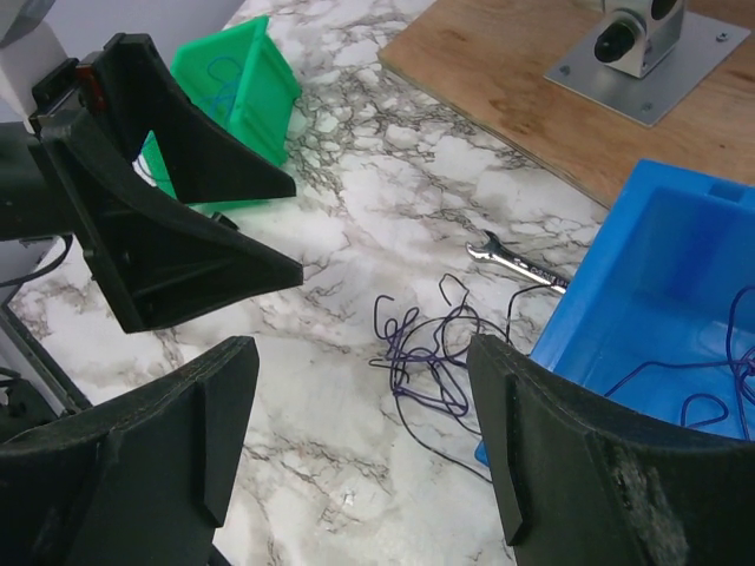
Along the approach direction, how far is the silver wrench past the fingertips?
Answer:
15.8 cm.
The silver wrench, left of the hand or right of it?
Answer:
Right.
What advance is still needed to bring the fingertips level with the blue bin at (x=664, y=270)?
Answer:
8.4 cm.
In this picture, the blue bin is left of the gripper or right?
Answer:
Right.
